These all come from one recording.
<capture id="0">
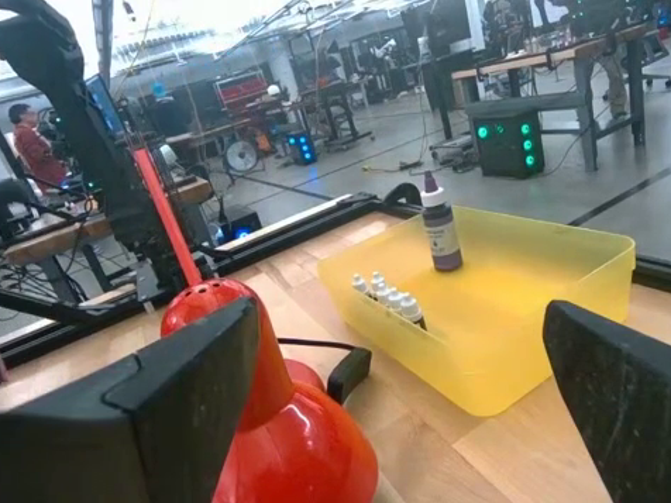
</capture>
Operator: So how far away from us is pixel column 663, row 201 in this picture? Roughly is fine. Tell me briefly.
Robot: Close to 8ft.
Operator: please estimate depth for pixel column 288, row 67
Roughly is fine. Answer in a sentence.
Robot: It's 14ft away.
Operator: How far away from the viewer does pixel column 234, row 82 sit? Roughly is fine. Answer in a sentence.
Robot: It's roughly 14ft from the lens.
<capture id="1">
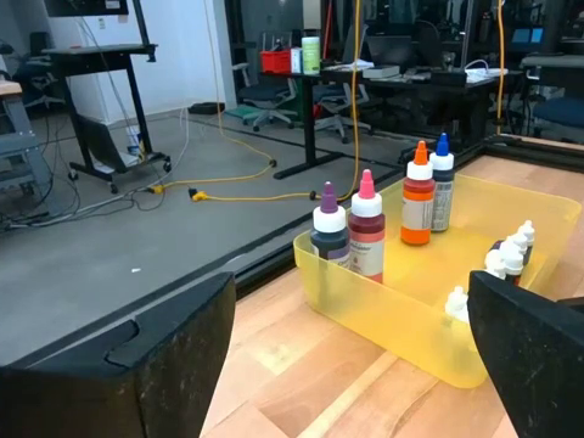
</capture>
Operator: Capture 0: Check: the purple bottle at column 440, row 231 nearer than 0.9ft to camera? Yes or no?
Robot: No.
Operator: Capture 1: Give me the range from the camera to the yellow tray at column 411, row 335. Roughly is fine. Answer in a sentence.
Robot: That's 1ft.
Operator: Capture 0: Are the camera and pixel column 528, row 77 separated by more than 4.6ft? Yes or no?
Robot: Yes.
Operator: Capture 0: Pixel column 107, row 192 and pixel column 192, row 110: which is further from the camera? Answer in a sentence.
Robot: Pixel column 192, row 110 sits farther back.
